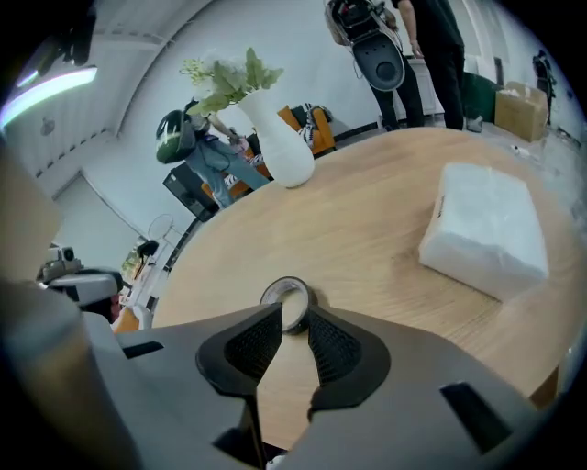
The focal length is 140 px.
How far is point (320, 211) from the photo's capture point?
20.5 cm

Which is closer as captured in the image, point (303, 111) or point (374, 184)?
point (374, 184)

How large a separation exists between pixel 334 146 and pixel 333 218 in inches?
55.14

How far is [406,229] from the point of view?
0.121 metres

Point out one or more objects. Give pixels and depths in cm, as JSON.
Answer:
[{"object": "roll", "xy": [287, 285], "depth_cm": 14.4}]

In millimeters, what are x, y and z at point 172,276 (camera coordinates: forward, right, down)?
(374, -417, 129)

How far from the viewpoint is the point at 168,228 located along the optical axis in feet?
6.328

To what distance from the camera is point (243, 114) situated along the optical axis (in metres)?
1.369

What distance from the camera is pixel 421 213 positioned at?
0.121 metres

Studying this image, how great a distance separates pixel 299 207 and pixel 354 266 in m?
0.145

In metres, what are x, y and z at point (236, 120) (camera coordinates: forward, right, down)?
(1.419, -0.779, -1.559)

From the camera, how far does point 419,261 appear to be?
98mm

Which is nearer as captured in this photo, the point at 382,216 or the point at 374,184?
the point at 382,216

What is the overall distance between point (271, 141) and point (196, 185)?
2.425m

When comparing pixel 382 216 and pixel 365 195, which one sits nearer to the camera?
pixel 382 216

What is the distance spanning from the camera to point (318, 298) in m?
0.127

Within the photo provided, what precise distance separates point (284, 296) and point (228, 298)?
0.099m

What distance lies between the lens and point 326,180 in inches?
9.93
